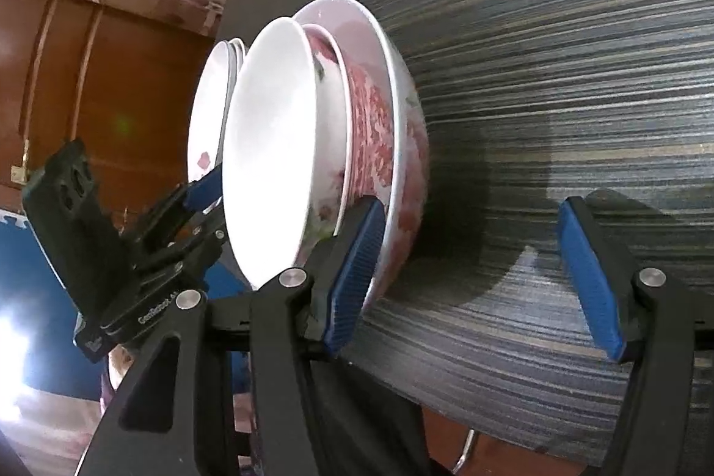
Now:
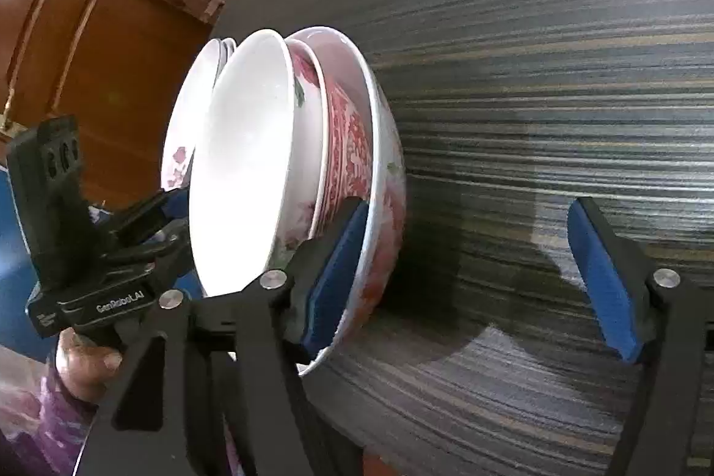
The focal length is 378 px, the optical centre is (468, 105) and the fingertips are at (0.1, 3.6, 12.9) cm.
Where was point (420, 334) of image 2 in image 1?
[456, 272]
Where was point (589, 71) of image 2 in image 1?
out of view
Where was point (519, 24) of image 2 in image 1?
out of view
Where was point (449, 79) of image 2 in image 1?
[455, 26]
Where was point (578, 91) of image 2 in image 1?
[577, 14]
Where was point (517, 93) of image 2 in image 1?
[520, 26]
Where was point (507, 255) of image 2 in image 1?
[531, 178]
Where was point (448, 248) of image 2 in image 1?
[474, 182]
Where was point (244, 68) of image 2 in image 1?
[263, 57]
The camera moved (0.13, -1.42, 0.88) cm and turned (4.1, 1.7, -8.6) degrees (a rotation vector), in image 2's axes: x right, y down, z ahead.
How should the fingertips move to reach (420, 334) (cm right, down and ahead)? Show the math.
Match in image 1: (456, 272)
Lens distortion: too large to triangulate
Estimated depth ≈ 13.5 cm
Right of the camera ≈ -2.0 cm
Down from the camera ≈ 9.5 cm
From the fingertips = (right, down, depth) − fingertips = (-2.0, 9.5, 13.5) − (0.1, 3.6, 12.9) = (-2.1, 5.9, 0.6) cm
Between the fingers? no
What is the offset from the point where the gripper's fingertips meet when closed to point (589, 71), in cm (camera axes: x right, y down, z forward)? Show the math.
Match in image 1: out of view, so can't triangulate
Estimated depth ≈ 13.9 cm
Right of the camera ≈ 4.6 cm
Down from the camera ≈ -1.3 cm
From the fingertips = (right, down, depth) − fingertips = (4.6, -1.3, 13.9) − (0.1, 3.6, 12.9) = (4.5, -4.9, 1.0) cm
Between the fingers? no
